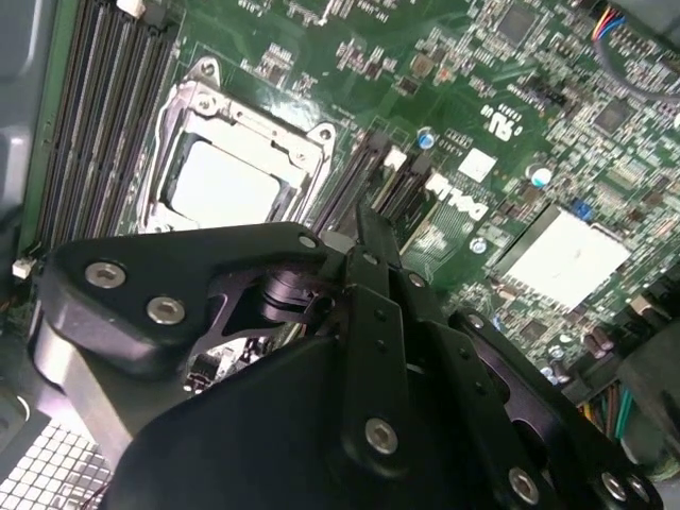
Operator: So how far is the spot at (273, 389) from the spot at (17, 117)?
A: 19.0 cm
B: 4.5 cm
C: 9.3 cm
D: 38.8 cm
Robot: A: 19.0 cm
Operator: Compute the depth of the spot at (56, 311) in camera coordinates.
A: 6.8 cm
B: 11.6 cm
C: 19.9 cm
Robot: A: 6.8 cm
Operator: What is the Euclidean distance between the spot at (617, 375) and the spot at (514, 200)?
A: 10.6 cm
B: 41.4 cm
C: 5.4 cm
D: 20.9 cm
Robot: A: 10.6 cm
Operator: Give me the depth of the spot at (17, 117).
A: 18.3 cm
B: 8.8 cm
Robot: A: 18.3 cm
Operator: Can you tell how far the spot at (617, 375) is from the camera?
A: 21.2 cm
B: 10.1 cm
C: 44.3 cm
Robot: A: 21.2 cm
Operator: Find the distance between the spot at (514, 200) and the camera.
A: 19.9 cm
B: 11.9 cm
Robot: A: 19.9 cm
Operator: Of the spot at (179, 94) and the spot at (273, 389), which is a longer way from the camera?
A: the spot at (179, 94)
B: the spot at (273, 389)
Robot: A: the spot at (179, 94)
